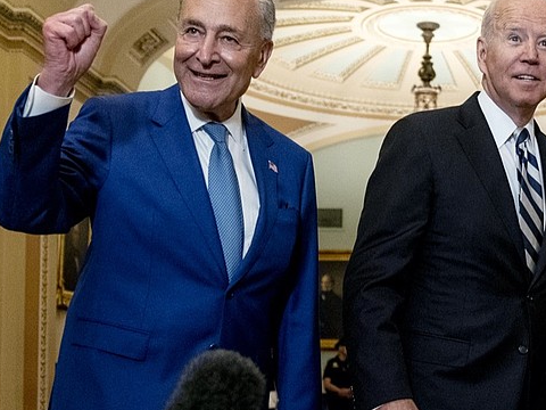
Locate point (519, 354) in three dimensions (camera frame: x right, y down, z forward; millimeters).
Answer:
(629, 382, 3262)

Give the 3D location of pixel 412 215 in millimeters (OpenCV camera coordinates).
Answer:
(354, 27, 3264)

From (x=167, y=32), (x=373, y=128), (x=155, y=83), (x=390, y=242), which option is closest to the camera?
(x=390, y=242)

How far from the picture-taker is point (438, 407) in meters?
3.20

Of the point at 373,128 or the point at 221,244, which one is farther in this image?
the point at 373,128

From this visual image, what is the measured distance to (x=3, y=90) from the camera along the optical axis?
10933 millimetres

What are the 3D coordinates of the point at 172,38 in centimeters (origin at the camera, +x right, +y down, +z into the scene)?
(-107, -177, 1383)

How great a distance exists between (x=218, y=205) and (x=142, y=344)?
0.35 metres

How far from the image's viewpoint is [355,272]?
129 inches

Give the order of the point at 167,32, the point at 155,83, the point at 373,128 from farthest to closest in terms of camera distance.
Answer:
1. the point at 373,128
2. the point at 155,83
3. the point at 167,32

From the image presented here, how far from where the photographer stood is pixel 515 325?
10.7ft

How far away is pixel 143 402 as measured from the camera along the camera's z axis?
2584mm

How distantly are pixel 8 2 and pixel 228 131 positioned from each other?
8393mm

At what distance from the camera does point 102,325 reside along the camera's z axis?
2631mm

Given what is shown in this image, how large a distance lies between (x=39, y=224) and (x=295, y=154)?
0.73m

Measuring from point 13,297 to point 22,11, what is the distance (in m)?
2.39

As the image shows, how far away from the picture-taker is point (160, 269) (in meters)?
2.67

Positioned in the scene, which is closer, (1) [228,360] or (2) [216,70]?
(1) [228,360]

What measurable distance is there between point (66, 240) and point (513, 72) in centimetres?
958

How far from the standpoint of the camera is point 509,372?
3.25 metres

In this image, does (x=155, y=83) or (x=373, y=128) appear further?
(x=373, y=128)

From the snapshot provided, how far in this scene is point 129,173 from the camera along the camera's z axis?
8.93 ft

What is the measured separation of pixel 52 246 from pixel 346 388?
763 cm
